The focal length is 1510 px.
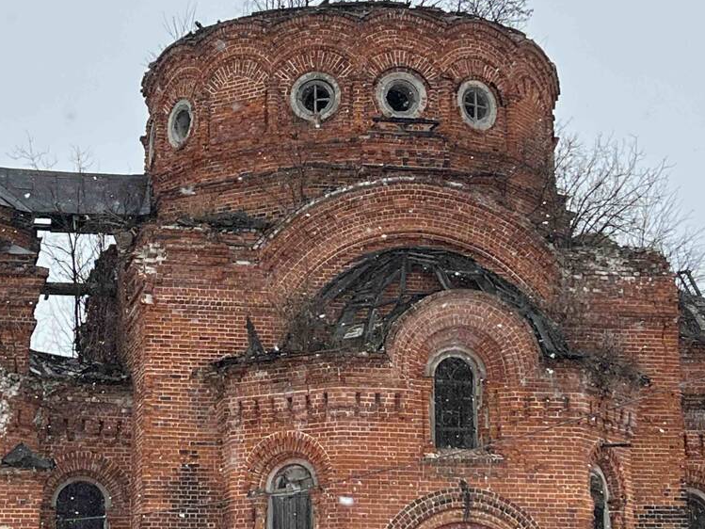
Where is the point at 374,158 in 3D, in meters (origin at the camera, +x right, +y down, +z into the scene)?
(0.32, -1.56, 22.30)

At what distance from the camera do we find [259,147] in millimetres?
22595

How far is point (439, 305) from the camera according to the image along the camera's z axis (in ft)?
60.2

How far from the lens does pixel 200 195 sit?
895 inches

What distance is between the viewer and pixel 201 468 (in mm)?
19156

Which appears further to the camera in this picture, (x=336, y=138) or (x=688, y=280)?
(x=688, y=280)

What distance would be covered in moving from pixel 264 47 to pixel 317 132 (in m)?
1.64

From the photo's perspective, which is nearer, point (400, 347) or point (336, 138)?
point (400, 347)

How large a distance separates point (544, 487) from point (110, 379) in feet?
19.4

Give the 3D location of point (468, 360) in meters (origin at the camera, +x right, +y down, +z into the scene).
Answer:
(1.42, 1.19, 18.60)

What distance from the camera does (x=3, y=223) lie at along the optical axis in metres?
22.5

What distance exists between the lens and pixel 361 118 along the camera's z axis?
2257 cm

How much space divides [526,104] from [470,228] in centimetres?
401

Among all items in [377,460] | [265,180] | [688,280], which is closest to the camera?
[377,460]

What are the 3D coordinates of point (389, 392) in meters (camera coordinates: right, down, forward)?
(0.44, 1.53, 18.07)

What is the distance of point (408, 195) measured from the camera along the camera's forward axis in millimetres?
20595

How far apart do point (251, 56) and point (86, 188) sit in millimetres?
3828

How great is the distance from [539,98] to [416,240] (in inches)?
200

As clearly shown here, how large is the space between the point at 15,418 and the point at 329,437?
13.5 feet

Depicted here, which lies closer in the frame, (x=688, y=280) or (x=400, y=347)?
(x=400, y=347)

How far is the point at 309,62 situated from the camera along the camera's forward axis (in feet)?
75.1

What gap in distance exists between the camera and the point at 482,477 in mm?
18063

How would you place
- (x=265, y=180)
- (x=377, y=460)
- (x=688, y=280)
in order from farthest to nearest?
(x=688, y=280) → (x=265, y=180) → (x=377, y=460)
